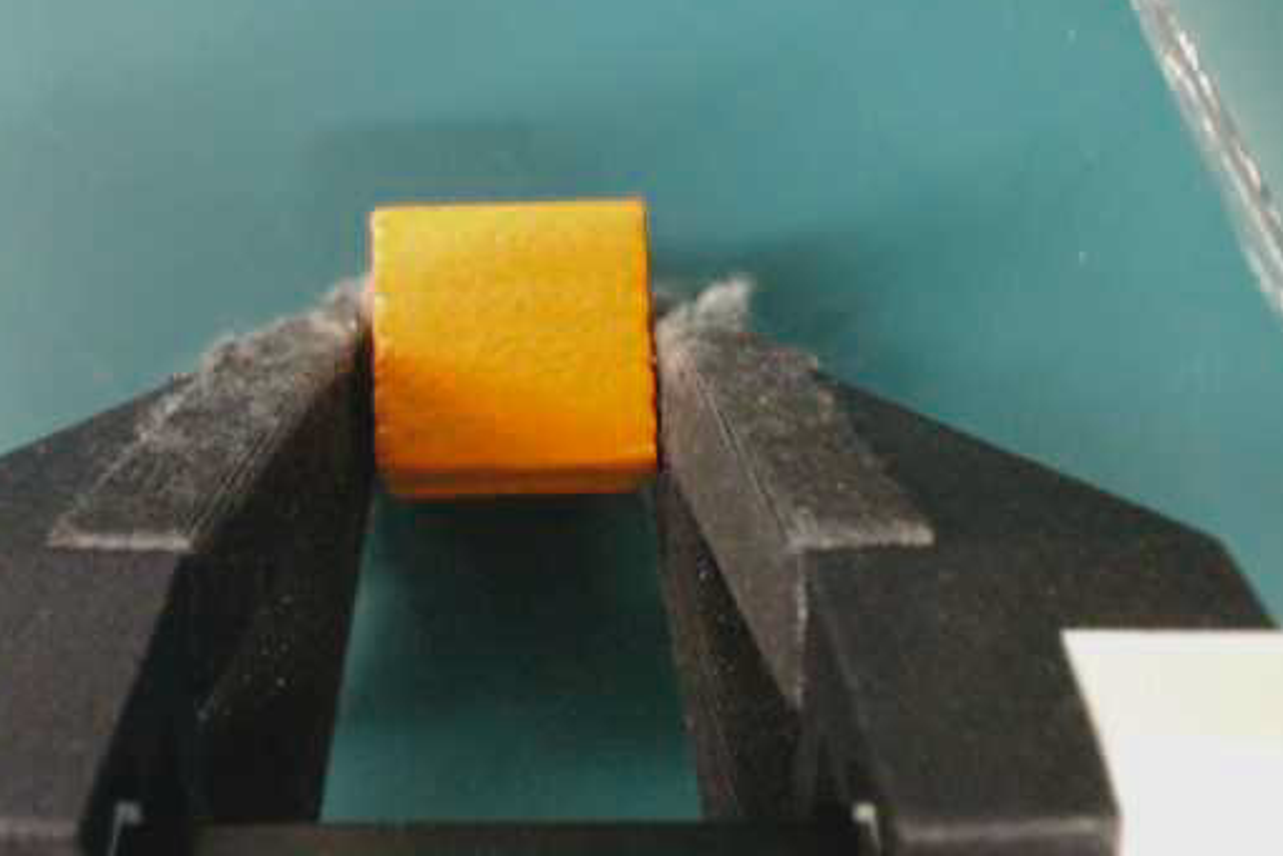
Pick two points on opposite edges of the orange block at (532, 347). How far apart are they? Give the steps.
Real span ≈ 2.6 cm
Edge pixels: (372, 353), (651, 343)
Span in the image = √((651 − 372)² + (353 − 343)²) = 279 px
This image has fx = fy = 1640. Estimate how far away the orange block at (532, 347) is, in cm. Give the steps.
Distance = focal length × real span / span in the image = 1640 × 2.6 / 279 = 15.3 cm
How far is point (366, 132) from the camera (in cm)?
17.9
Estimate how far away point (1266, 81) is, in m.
0.186
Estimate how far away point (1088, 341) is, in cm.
18.1
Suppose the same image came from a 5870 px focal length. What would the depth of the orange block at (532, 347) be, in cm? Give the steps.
Distance = focal length × real span / span in the image = 5870 × 2.6 / 279 = 54.7 cm
